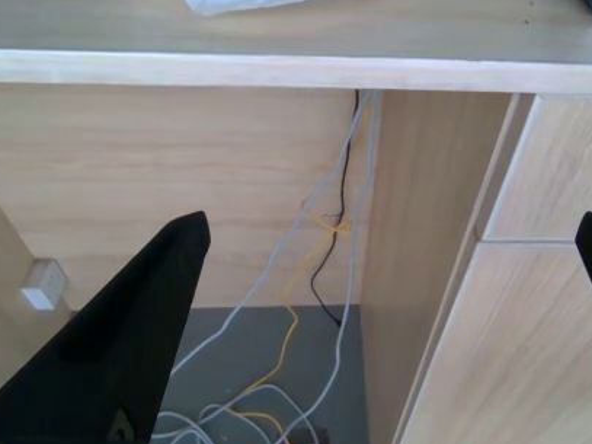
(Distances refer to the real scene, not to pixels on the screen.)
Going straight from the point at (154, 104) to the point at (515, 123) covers 70.7 centimeters.
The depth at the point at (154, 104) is 87.9 centimeters.
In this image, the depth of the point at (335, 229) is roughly 105.3 centimeters.
